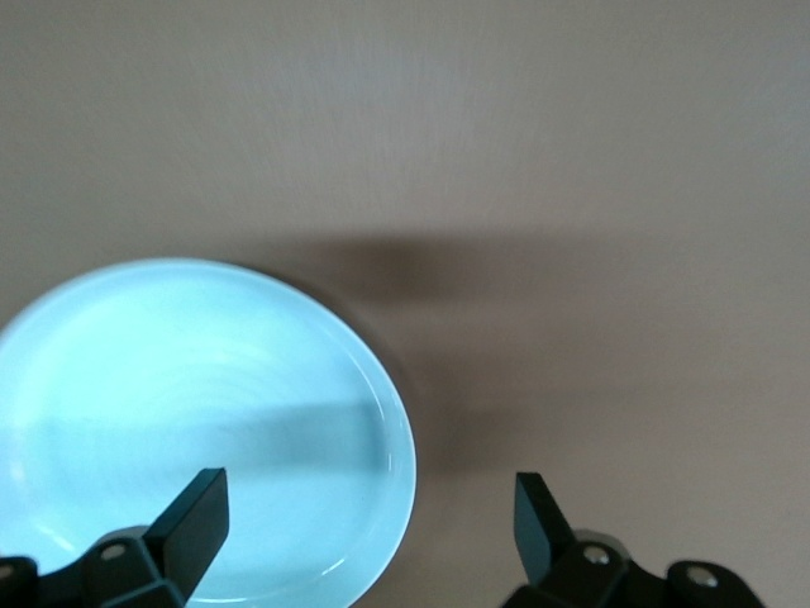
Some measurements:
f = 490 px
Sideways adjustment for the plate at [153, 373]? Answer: Probably 100 millimetres to the left.
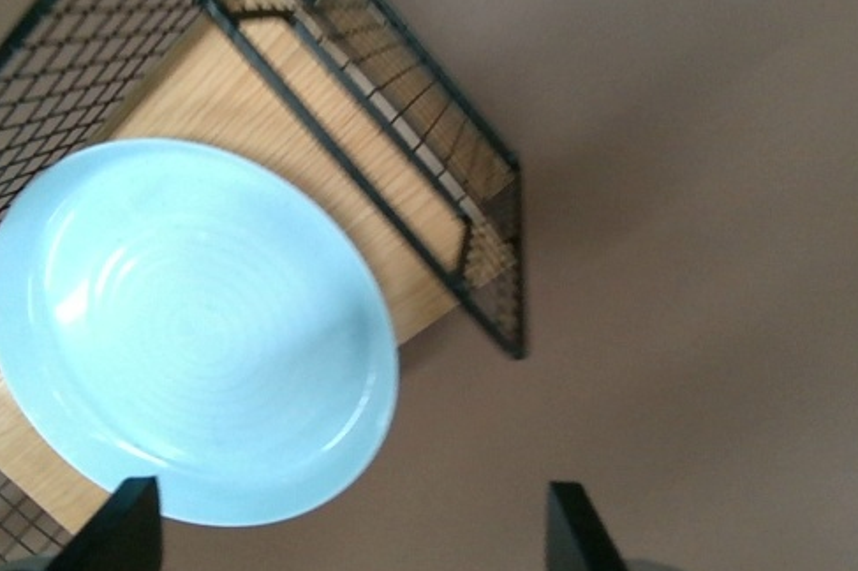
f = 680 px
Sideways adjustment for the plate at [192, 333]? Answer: Probably 78 millimetres to the left.
